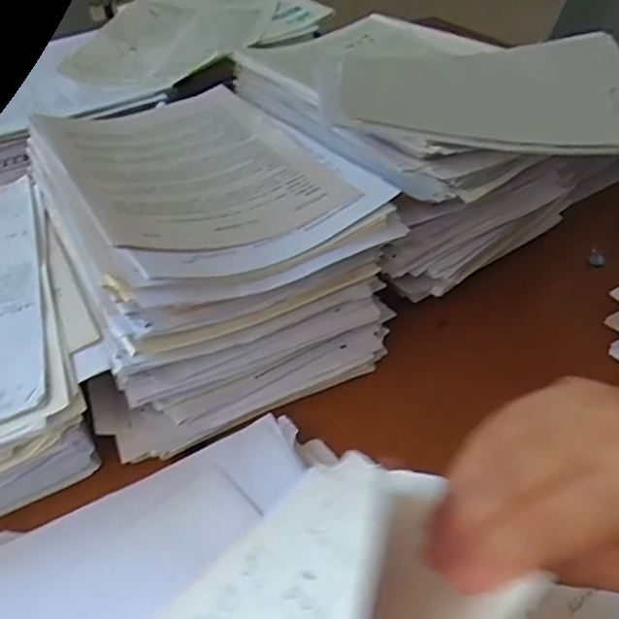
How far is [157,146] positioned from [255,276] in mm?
215

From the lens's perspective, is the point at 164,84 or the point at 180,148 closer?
the point at 180,148

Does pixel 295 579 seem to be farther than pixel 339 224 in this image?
No

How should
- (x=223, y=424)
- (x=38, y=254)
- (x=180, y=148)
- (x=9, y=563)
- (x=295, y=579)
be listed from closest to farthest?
(x=295, y=579) → (x=9, y=563) → (x=223, y=424) → (x=38, y=254) → (x=180, y=148)

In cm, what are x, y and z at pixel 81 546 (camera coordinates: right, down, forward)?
(-14.8, 15.4, 36.6)

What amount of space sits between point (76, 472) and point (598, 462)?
0.348 meters

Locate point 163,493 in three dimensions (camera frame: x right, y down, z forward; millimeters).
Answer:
(-101, 128, 392)

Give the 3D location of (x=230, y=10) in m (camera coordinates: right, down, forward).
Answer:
(-0.113, -0.429, 0.808)

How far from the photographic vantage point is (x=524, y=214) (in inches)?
21.54

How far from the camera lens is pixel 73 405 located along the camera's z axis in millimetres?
363

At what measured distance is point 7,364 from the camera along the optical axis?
383 millimetres

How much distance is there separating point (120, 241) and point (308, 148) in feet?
0.665

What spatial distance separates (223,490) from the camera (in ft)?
1.281

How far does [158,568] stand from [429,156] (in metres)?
0.357

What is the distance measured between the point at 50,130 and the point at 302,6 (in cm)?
44.6

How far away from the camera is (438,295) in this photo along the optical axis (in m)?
0.526

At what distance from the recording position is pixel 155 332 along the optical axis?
0.377 meters

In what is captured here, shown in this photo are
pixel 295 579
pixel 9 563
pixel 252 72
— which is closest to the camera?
pixel 295 579

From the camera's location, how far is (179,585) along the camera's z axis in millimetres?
346

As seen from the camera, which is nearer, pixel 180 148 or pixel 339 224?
pixel 339 224

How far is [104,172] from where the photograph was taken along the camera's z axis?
468mm

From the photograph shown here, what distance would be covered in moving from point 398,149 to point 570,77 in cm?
19.6

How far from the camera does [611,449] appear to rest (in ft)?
0.645
